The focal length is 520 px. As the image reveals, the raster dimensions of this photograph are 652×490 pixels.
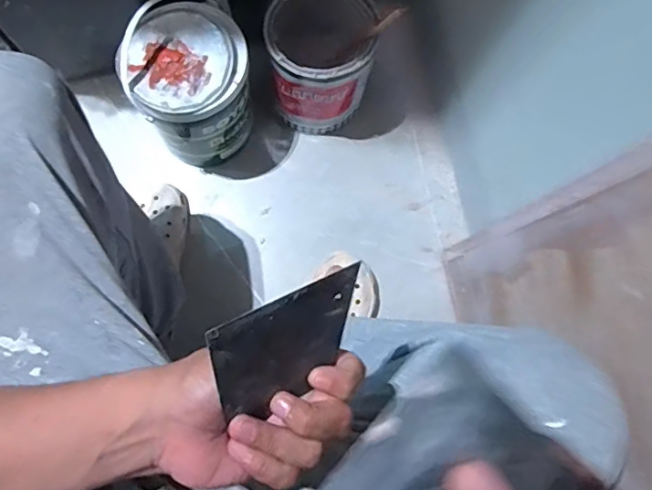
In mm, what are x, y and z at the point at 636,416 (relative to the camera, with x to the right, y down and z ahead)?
(243, 132, 467)

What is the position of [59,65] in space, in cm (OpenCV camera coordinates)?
(-41.3, -27.8, 74.4)

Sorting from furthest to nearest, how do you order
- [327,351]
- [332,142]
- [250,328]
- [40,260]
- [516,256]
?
[332,142]
[516,256]
[40,260]
[327,351]
[250,328]

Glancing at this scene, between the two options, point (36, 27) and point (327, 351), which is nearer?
point (327, 351)

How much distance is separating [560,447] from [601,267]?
27.2cm

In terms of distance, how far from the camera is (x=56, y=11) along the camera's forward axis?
0.659m

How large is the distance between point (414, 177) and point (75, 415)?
26.85 inches

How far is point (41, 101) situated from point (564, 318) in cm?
50.5

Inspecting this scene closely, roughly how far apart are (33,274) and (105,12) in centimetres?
50.9

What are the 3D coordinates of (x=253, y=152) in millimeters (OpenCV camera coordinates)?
(-125, -158, 864)

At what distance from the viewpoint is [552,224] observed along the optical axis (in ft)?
1.731

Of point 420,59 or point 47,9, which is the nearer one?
point 47,9

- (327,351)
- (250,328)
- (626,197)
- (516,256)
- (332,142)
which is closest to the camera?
(250,328)

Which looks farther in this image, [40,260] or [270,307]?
[40,260]

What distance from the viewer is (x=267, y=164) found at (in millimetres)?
868

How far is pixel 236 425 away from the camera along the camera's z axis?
0.309 metres

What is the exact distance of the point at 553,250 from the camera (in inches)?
21.08

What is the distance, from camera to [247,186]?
861 mm

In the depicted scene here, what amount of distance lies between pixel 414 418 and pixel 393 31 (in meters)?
0.794

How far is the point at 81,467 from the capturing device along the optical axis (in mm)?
298

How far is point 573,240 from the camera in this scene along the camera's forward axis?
1.647 ft

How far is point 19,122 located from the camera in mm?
366

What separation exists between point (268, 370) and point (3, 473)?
0.156 metres
